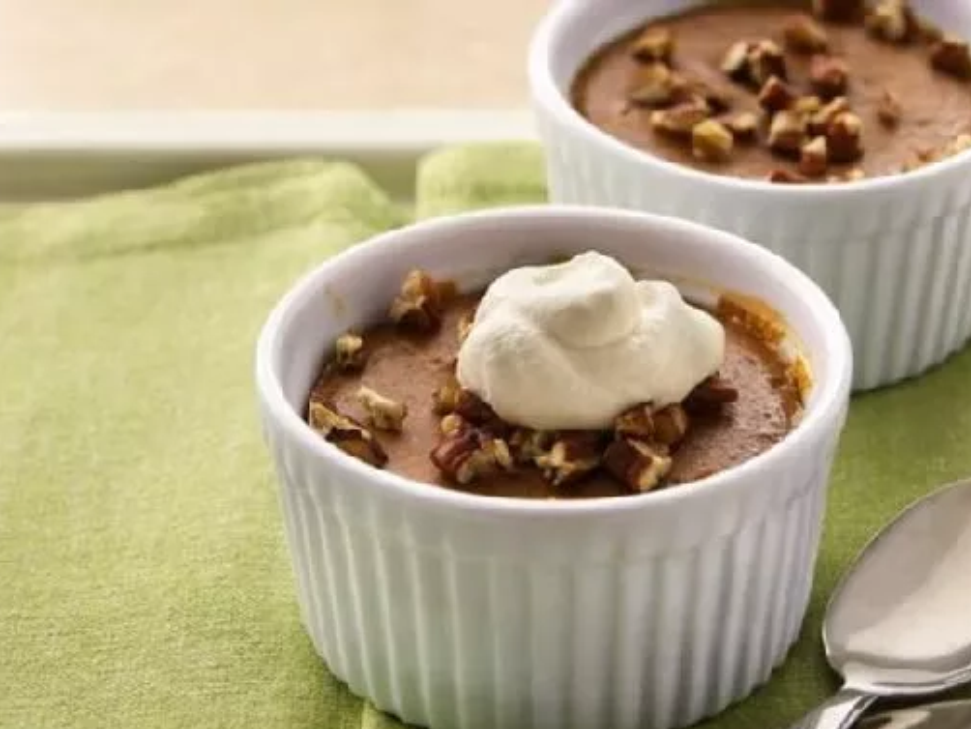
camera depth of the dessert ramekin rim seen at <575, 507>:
43.2cm.
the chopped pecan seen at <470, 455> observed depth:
45.2cm.
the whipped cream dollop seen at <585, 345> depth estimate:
45.7cm.
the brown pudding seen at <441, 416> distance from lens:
46.9cm.
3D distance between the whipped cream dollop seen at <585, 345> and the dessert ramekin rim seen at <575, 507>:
3.5cm.
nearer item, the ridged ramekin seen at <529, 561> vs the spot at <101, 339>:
The ridged ramekin seen at <529, 561>.
